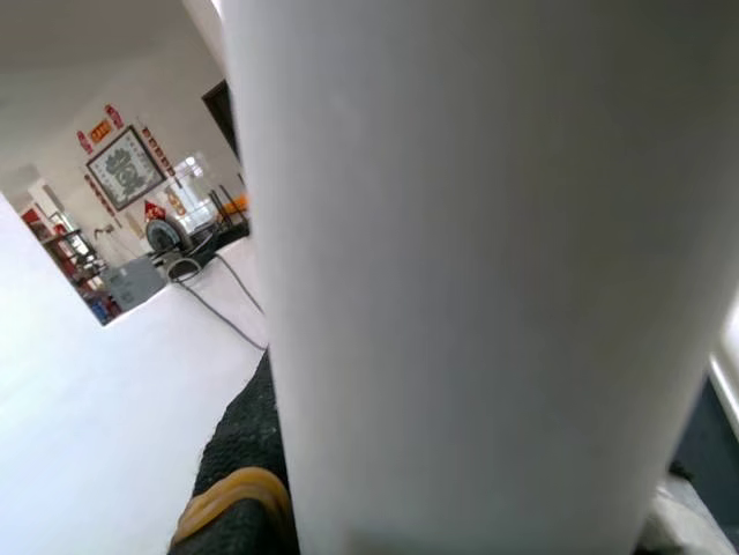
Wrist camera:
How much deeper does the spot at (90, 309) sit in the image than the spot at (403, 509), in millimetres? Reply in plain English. Along the optical axis, the spot at (90, 309) is offset behind the spot at (403, 509) by 1059 mm.
